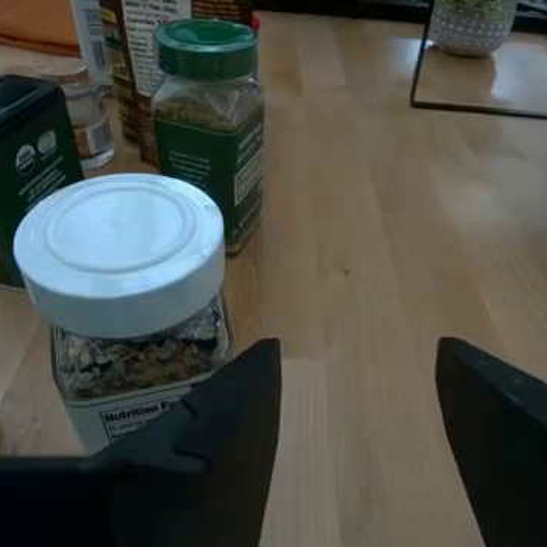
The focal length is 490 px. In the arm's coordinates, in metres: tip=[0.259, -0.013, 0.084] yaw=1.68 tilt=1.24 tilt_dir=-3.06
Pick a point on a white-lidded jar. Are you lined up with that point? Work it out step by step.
White-lidded jar: pixel (120, 236)
Where the gripper would land if lowered straight down: (319, 534)
Gap right in the image ≈ -0.055 m
Gap up in the image ≈ 0.015 m
Image right, in the arm's axes = (cos(yaw), sin(yaw)) = (cos(1.68), sin(1.68)) = (-0.109, 0.994)
Image up, in the arm's axes = (-sin(yaw), cos(yaw)) = (-0.994, -0.109)
Move = gap right × image right + gap up × image up = -0.055 × (-0.109, 0.994) + 0.015 × (-0.994, -0.109) = (-0.009, -0.056) m
New position = tip + move = (0.259, -0.013) + (-0.009, -0.056) = (0.250, -0.069) m
Distance to move = √((-0.009)² + (-0.056)²) = 0.057 m
Lined up (within 0.02 m)? 0.057 ≥ 0.02, so no
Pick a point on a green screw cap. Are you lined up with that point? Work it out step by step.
Green screw cap: pixel (205, 46)
Where the gripper would land if lowered straight down: (319, 534)
Gap right in the image ≈ -0.059 m
Gap up in the image ≈ 0.146 m
Image right, in the arm's axes = (cos(yaw), sin(yaw)) = (cos(1.68), sin(1.68)) = (-0.109, 0.994)
Image up, in the arm's axes = (-sin(yaw), cos(yaw)) = (-0.994, -0.109)
Move = gap right × image right + gap up × image up = -0.059 × (-0.109, 0.994) + 0.146 × (-0.994, -0.109) = (-0.139, -0.075) m
New position = tip + move = (0.259, -0.013) + (-0.139, -0.075) = (0.120, -0.088) m
Distance to move = √((-0.139)² + (-0.075)²) = 0.158 m
Lined up (within 0.02 m)? 0.158 ≥ 0.02, so no
